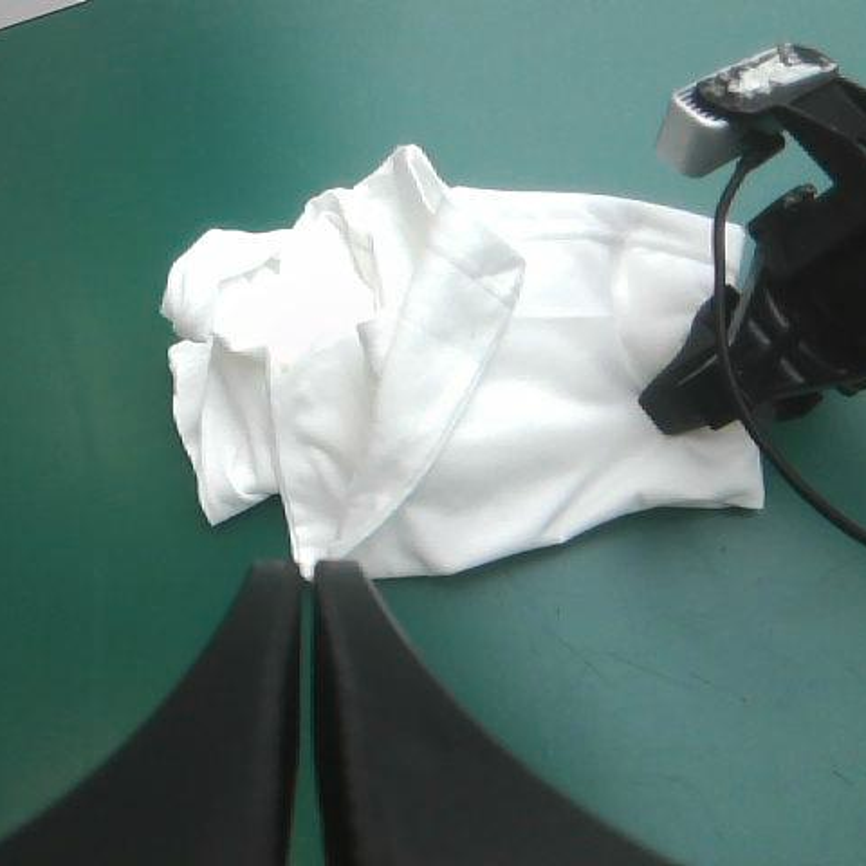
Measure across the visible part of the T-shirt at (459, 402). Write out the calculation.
Physical size ≈ 21.0 cm
Edge pixels: (404, 146), (493, 559)
Apparent size = sqrt((493 - 404)^2 + (559 - 146)^2) = 422 px
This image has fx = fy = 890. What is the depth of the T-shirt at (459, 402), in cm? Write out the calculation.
Depth = focal length * physical size / apparent size = 890 * 21.0 / 422 = 44.3 cm
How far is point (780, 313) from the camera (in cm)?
34.0
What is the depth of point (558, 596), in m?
0.41
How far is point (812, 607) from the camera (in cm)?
38.3
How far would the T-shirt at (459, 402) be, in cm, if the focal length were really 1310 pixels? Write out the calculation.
Depth = focal length * physical size / apparent size = 1310 * 21.0 / 422 = 65.2 cm
